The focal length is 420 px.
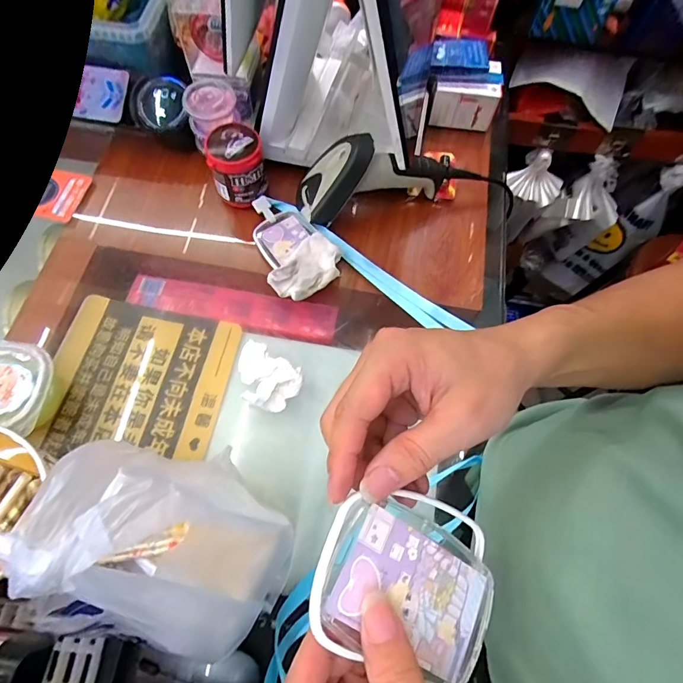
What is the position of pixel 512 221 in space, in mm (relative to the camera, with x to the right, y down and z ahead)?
(409, -287, 1012)

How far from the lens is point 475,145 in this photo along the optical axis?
63.4cm

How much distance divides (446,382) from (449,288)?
333mm

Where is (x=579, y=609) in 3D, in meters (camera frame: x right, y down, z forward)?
(0.130, 0.146, 0.231)

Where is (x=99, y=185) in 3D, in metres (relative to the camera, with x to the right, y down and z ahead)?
(-0.310, -0.200, 0.543)

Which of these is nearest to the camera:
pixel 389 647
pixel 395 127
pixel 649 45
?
pixel 389 647

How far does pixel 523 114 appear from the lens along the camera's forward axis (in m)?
0.847

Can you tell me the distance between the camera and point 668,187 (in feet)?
3.089

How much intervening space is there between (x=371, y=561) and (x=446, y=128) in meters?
0.608

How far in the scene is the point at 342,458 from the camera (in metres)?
0.210

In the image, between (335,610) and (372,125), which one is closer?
(335,610)

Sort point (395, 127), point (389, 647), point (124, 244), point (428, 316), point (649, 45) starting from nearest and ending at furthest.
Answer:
point (389, 647)
point (395, 127)
point (428, 316)
point (124, 244)
point (649, 45)

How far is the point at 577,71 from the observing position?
82.3 centimetres

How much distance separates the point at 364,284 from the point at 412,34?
0.433 metres

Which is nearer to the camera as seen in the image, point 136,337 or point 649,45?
point 136,337

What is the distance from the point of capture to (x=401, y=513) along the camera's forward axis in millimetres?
226

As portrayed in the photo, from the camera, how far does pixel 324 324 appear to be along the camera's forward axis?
543 mm

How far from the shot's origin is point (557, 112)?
0.846m

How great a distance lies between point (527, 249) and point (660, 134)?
1.694 feet

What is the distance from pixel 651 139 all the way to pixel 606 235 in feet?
0.827

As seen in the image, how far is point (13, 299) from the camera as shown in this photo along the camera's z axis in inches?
22.13

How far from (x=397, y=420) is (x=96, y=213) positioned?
49.8 centimetres

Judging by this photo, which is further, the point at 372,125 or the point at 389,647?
the point at 372,125
